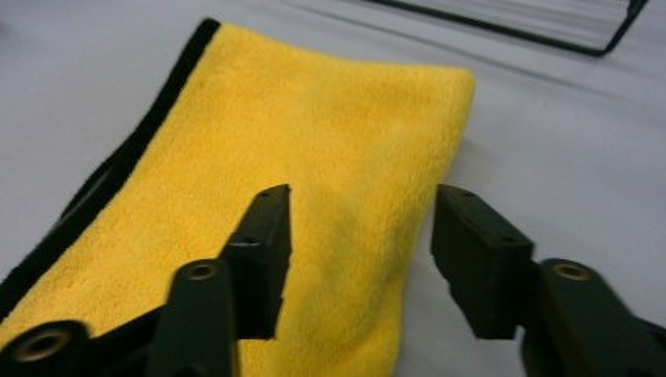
Q1. Does this frame include the yellow cloth? Yes or no?
A1. Yes

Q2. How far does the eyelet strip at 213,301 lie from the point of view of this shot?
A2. I'd need a view that shows the eyelet strip, and this one doesn't.

